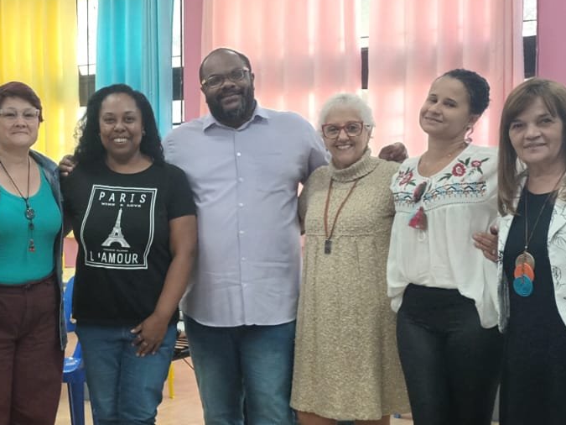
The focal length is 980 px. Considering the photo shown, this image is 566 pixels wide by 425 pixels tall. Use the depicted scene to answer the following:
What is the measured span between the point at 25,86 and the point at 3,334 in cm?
72

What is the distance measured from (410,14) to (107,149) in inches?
143

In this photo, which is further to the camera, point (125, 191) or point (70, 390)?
point (70, 390)

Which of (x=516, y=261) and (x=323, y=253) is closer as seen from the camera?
(x=516, y=261)

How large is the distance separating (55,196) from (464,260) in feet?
3.86

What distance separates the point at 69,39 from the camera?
7.67 meters

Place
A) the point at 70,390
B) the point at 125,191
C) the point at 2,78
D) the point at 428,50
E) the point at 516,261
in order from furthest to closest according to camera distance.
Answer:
the point at 2,78, the point at 428,50, the point at 70,390, the point at 125,191, the point at 516,261

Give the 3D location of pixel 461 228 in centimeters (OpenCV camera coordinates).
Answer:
(45, 4, 261)

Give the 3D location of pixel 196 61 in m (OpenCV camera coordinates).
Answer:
(-0.64, -1.10, 7.16)

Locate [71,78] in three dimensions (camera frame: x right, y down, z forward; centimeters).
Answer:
(-168, -107, 767)

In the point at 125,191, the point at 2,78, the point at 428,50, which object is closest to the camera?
the point at 125,191

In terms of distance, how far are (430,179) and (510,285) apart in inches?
15.7

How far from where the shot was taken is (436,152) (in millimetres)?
2773

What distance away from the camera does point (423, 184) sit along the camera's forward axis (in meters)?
2.71

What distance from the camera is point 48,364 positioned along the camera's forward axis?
2.86m

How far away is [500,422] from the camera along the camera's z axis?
2.45m

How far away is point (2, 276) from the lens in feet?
8.99

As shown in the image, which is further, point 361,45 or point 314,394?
point 361,45

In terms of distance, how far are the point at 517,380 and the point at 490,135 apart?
12.1 ft

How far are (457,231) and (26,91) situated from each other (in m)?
1.28

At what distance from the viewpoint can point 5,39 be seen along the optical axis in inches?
313

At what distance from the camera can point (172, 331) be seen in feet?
9.86

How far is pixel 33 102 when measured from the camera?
2822mm
